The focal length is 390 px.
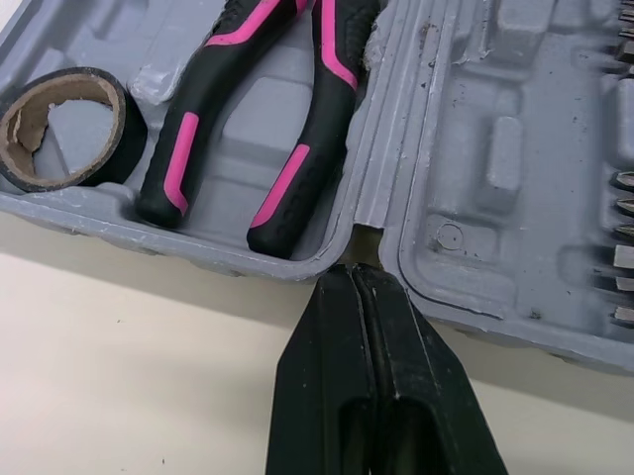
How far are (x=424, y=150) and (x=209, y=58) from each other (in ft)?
0.233

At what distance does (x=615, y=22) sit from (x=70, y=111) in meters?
0.180

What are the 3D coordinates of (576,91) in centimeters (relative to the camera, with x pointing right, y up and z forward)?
(8.0, 4.5, 12.0)

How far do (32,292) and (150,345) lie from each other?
0.039 metres

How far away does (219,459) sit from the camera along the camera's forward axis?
9.9 centimetres

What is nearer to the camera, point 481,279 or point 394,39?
point 481,279

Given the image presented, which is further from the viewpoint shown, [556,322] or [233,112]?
[233,112]

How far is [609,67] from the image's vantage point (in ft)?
0.402

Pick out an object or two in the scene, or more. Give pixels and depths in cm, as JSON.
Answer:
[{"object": "tape roll", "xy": [59, 129], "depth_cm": 12.2}]

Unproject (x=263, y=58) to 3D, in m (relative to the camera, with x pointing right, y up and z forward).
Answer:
(-0.019, 0.060, 0.130)

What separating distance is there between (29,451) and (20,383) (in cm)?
1.8

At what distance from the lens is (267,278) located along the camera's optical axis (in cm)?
9.7

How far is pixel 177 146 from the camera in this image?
0.107 metres

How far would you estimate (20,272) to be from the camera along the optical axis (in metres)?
0.114

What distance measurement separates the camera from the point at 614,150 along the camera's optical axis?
11.0cm

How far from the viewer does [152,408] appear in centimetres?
10.3

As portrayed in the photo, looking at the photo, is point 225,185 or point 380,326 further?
point 225,185

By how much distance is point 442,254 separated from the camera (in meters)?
0.107
